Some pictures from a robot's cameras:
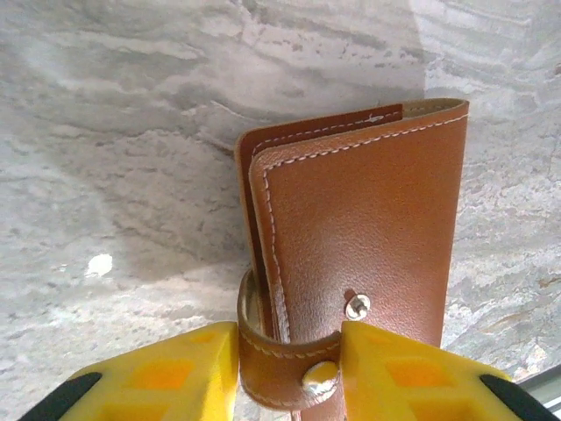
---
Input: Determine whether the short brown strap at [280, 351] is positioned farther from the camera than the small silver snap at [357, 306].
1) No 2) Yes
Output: 1)
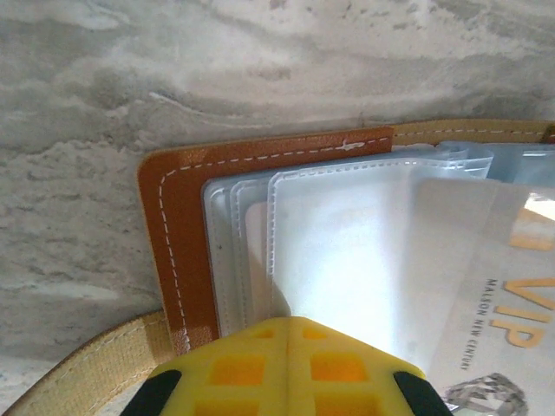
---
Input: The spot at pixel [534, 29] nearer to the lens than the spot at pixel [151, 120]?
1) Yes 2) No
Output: 2)
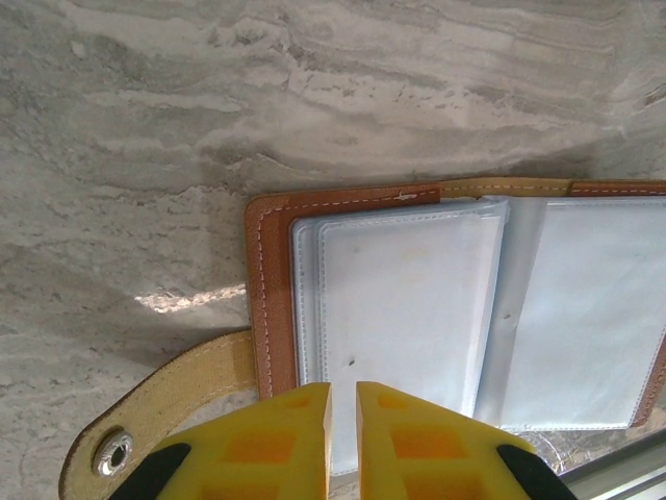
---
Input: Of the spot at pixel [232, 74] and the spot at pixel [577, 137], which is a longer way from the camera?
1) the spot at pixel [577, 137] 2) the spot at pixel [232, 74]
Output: 1)
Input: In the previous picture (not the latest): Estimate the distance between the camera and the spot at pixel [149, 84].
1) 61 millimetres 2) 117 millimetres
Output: 1)
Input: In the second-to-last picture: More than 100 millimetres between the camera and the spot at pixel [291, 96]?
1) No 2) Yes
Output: 1)
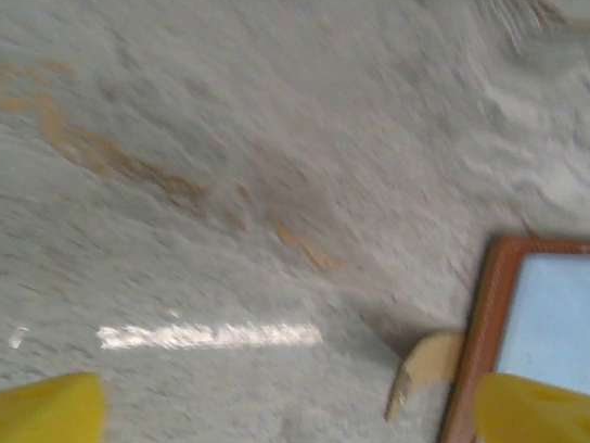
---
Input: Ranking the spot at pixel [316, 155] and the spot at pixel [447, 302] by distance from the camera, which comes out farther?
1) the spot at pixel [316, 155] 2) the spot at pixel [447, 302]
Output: 2)
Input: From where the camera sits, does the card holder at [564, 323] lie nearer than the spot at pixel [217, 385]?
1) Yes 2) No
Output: 2)
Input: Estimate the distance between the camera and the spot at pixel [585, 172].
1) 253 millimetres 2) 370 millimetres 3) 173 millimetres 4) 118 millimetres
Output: 3)
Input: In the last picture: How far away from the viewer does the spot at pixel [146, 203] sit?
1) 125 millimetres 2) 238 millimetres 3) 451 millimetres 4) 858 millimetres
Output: 1)
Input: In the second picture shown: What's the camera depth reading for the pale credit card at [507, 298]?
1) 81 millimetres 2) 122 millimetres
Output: 1)
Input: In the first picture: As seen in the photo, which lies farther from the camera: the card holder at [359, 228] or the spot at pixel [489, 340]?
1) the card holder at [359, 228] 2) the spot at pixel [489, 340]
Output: 2)
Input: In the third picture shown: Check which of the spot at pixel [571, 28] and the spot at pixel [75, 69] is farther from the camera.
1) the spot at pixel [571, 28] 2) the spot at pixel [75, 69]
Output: 1)
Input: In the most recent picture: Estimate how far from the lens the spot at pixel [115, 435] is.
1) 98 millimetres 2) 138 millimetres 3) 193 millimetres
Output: 2)
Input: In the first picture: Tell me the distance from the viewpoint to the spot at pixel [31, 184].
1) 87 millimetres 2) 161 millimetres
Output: 1)
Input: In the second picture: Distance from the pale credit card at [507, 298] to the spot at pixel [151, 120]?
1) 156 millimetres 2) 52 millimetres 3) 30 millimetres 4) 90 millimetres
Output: 4)
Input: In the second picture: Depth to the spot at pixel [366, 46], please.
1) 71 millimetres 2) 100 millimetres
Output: 1)
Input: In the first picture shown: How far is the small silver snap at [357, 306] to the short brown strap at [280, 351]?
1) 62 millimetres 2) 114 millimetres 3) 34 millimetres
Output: 3)
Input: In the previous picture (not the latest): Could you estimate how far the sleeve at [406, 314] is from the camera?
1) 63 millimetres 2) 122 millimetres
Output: 2)
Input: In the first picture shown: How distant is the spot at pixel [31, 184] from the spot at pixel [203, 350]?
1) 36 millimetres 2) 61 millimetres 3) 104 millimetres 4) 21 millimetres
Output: 2)
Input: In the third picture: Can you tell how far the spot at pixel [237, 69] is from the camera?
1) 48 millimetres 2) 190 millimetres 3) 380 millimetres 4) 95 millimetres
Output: 4)
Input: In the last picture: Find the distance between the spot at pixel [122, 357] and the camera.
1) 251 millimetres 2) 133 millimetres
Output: 2)
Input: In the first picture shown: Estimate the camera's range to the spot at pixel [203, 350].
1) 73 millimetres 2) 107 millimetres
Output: 1)
